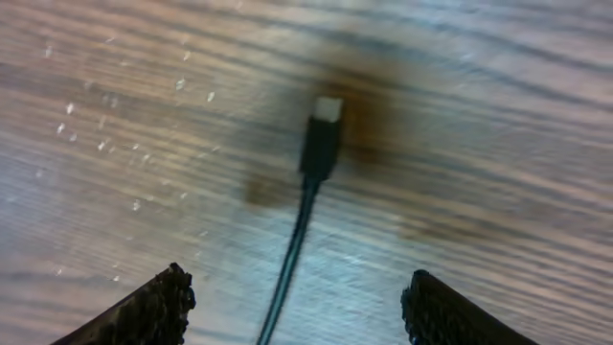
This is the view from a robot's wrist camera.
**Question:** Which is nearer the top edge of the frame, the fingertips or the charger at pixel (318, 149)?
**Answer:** the charger at pixel (318, 149)

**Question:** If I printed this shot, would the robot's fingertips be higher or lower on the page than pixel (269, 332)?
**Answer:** higher

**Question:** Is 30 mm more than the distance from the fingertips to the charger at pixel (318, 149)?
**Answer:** nope

